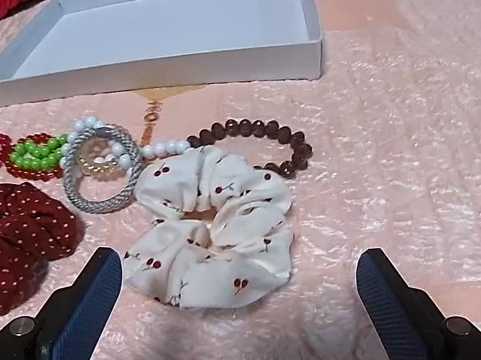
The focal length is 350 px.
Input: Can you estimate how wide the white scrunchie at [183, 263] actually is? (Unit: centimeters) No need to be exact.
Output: About 6 cm, judging by the image.
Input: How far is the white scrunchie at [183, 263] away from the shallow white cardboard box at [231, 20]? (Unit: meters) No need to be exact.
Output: Straight line: 0.27 m.
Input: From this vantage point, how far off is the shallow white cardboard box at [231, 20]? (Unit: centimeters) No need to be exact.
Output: I'd estimate 34 cm.
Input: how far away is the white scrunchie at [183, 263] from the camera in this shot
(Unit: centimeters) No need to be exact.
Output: Its depth is about 14 cm.
